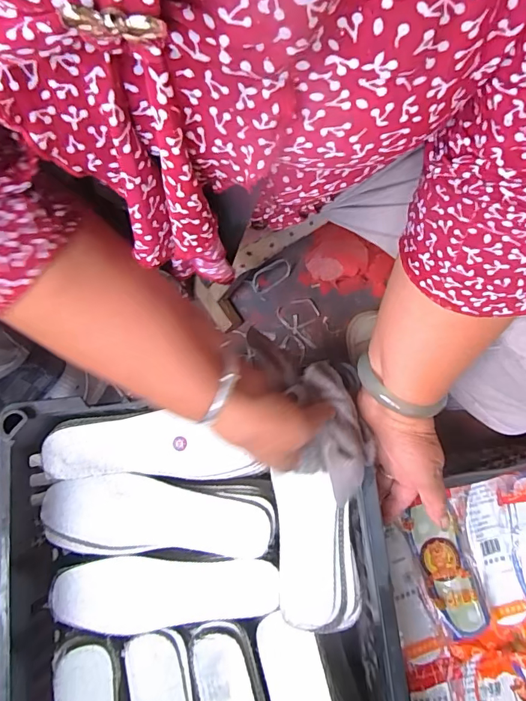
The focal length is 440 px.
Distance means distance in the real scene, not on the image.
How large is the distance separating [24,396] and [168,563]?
277 millimetres

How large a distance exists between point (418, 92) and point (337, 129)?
33mm

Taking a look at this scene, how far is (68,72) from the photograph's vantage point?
16.5 centimetres

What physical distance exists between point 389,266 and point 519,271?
46.9 cm

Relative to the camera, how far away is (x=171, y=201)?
21.9 cm

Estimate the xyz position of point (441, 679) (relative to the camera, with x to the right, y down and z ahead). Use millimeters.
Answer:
(225, 414, 559)

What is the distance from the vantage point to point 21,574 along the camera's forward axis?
418 millimetres

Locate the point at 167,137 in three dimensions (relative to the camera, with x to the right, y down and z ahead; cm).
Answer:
(-3.9, -8.7, 18.1)

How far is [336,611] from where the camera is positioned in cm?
42.0

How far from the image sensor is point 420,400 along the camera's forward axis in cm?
33.4

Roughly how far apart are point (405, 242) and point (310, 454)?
0.174m

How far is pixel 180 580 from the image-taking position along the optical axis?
1.484 feet

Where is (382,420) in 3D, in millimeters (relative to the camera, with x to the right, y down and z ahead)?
(98, 57, 365)

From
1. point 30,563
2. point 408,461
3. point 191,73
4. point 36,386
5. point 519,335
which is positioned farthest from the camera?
point 36,386

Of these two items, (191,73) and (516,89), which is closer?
(191,73)

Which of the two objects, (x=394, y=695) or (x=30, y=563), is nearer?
(x=394, y=695)

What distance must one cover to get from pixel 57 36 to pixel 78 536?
0.441 metres

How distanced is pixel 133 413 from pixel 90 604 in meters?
0.192

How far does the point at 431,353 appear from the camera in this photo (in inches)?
12.12

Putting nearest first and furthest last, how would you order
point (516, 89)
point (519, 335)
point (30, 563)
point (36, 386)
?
point (516, 89)
point (519, 335)
point (30, 563)
point (36, 386)

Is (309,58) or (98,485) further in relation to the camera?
(98,485)

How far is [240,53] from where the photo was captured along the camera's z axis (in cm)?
14.1

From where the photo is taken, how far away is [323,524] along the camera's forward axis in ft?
1.439
